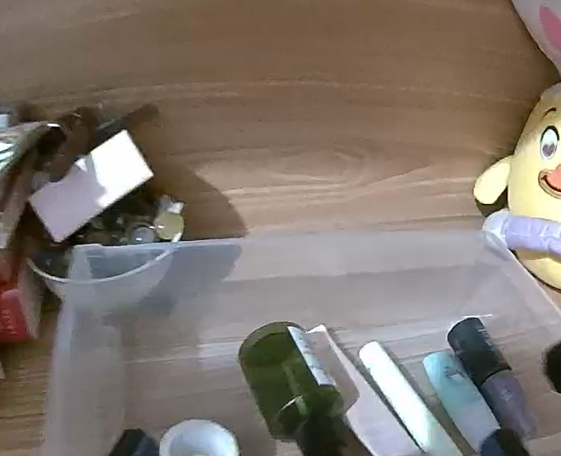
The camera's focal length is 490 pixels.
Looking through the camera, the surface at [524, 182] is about 15 in away.
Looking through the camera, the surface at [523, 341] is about 10 in away.
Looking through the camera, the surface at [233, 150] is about 15 in away.
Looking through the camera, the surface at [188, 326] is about 12 in away.
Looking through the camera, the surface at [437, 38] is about 14 in away.
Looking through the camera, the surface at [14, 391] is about 10 in away.
